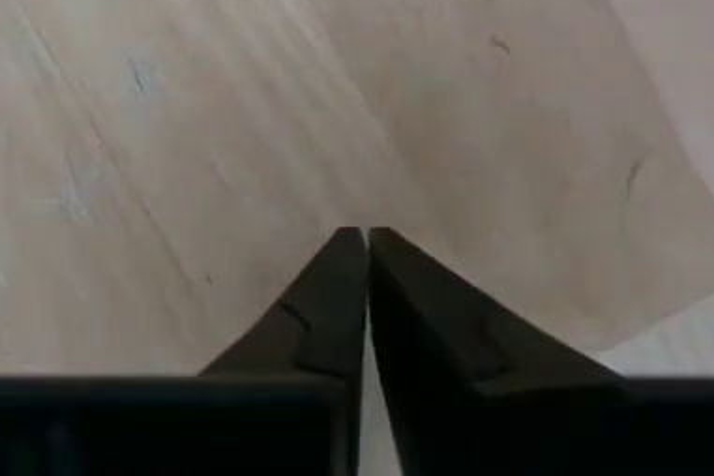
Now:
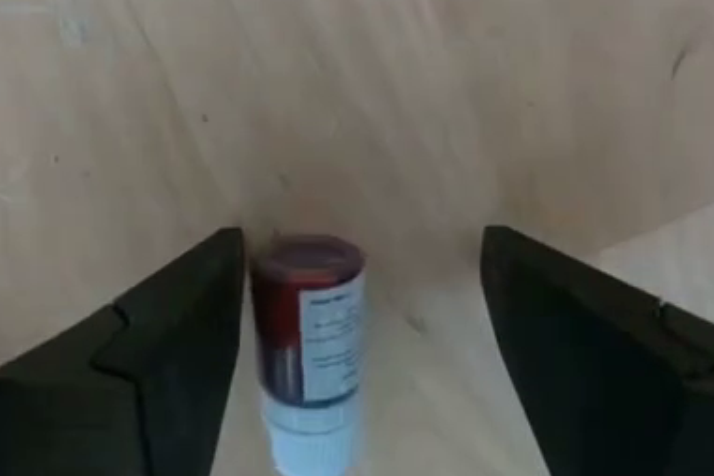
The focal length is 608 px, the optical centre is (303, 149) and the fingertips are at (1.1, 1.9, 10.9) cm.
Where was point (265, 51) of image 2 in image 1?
[255, 214]
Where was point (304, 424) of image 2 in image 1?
out of view
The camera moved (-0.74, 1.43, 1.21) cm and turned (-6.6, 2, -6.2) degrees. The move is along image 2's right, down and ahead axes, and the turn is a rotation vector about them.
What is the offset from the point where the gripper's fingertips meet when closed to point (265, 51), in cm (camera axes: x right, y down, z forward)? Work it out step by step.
Same point in image 1: (255, 214)
Lens distortion: small
Without the rotation = (255, 214) rotated by (6.6, -2, 6.2) degrees = (231, 137)
Parallax in y = 137 − 51 = 86 px
Pixels from centre = 137 − 149 = -12 px
Depth = (focal length × move down − pixels from centre × move ahead) ÷ parallax = (608 × 1.43 − (-12) × 1.21) ÷ 86 = (869.44 − (-14.52)) ÷ 86 = 883.96 ÷ 86 = 10.3 cm
Right of the camera = (x − centre x) × depth ÷ focal length = (265 − 303) × 10.3 ÷ 608 = -0.6 cm
Down from the camera = (y − centre y) × depth ÷ focal length = (51 − 149) × 10.3 ÷ 608 = -1.7 cm
From the fingertips = (right, down, depth) − fingertips = (-0.6, -1.7, 10.3) − (1.1, 1.9, 10.9) = (-1.7, -3.6, -0.6) cm
Between the fingers? no
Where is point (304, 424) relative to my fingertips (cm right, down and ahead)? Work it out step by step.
Same point in image 1: out of view, so can't triangulate
Depth ≈ 10.5 cm
Right of the camera = (x − centre x) × depth ÷ focal length = (304 − 303) × 10.5 ÷ 608 = 0.0 cm
Down from the camera = (y − centre y) × depth ÷ focal length = (424 − 149) × 10.5 ÷ 608 = 4.7 cm
From the fingertips = (right, down, depth) − fingertips = (0.0, 4.7, 10.5) − (1.1, 1.9, 10.9) = (-1.1, 2.8, -0.4) cm
Between the fingers? no
